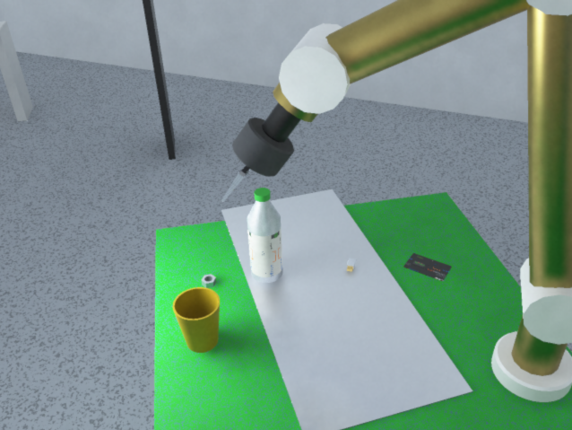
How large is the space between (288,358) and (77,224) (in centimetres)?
192.9

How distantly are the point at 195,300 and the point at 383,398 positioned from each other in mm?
365

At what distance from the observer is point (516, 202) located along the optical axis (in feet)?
8.791

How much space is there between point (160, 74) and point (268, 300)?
2.035 meters

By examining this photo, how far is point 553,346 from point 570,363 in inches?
3.60

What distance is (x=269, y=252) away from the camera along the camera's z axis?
109.6 centimetres

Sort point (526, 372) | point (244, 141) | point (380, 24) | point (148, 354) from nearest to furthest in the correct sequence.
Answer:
point (380, 24), point (244, 141), point (526, 372), point (148, 354)

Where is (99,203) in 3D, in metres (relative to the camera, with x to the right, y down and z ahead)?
(-0.919, -0.057, 2.772)

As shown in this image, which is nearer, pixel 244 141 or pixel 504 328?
pixel 244 141

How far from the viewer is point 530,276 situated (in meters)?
0.827

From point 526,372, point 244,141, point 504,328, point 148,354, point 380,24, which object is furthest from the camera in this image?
point 148,354

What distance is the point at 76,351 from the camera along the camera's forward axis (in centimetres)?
199.0

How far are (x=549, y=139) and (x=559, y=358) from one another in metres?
0.387

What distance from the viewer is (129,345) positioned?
2.007 metres

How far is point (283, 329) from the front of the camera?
103.3 cm

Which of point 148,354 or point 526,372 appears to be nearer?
point 526,372

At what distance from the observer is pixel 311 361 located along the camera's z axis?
3.185ft

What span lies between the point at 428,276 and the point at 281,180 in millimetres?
1806

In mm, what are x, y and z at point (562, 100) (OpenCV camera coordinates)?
(319, -131, 648)

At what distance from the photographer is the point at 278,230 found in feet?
3.552

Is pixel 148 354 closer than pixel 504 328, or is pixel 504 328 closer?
pixel 504 328

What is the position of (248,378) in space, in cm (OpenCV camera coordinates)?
(-6.3, 27.6, 94.8)

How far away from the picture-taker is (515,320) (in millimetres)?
1041
